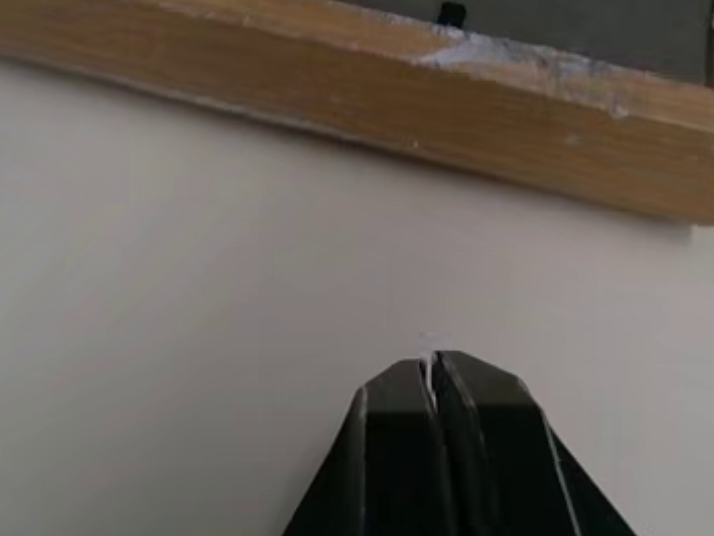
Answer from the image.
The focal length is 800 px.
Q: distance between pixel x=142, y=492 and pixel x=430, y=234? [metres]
0.057
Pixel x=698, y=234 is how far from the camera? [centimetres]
12.7
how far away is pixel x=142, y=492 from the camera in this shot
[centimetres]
10.3
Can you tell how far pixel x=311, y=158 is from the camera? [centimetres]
13.2
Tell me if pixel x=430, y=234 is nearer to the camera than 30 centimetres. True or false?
true
